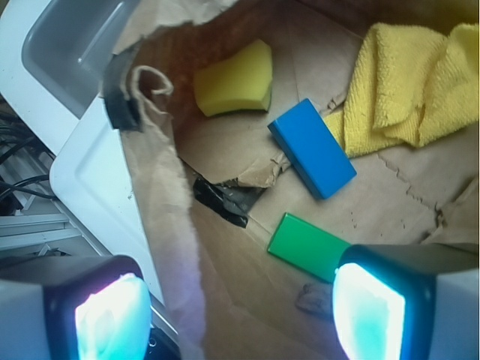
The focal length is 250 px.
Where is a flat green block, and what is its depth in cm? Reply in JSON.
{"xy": [307, 248], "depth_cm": 16.1}
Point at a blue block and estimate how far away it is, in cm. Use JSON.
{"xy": [312, 148], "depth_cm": 15.5}
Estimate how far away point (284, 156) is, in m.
0.168
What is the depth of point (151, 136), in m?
0.067
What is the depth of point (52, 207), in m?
0.215
